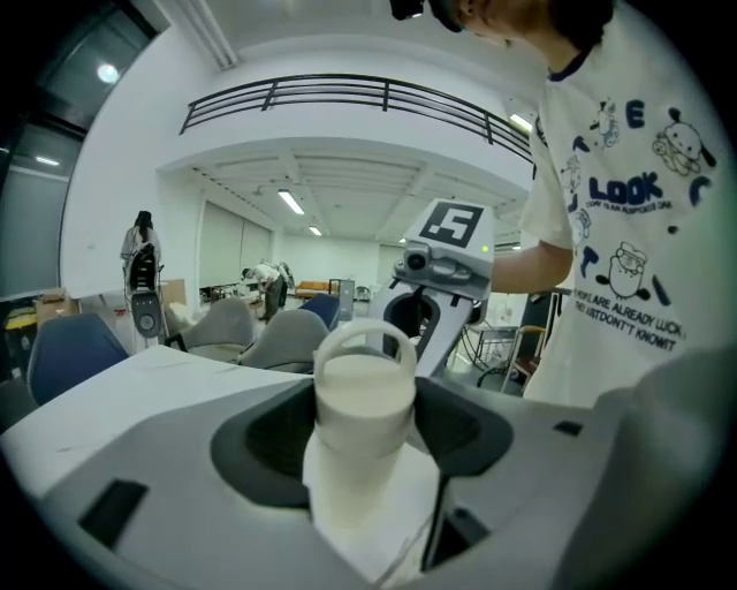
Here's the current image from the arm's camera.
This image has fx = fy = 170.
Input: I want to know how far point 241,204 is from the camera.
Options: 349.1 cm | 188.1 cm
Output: 349.1 cm
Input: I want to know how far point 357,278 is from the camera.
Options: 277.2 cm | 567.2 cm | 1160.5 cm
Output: 567.2 cm
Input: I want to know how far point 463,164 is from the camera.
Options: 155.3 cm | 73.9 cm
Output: 155.3 cm
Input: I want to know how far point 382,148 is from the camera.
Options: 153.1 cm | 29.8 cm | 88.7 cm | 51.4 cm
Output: 153.1 cm
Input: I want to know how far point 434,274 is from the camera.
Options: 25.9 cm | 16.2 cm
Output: 16.2 cm
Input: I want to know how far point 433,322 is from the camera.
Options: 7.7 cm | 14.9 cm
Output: 14.9 cm
